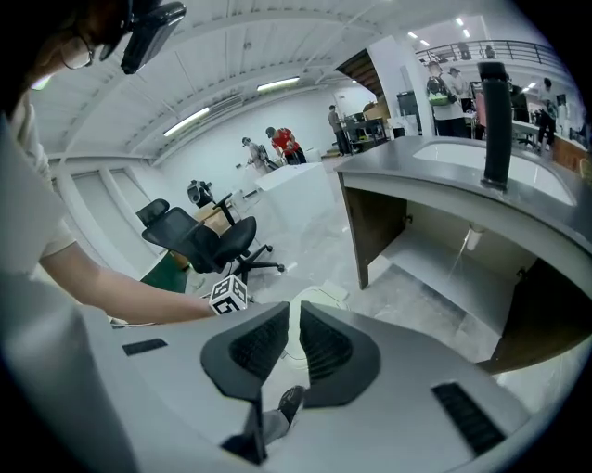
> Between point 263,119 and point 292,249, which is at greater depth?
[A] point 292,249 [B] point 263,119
B
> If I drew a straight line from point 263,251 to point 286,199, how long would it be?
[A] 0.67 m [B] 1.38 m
A
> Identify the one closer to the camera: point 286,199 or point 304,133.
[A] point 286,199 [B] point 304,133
A
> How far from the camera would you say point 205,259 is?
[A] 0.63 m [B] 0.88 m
B
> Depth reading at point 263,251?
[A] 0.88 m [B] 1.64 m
B
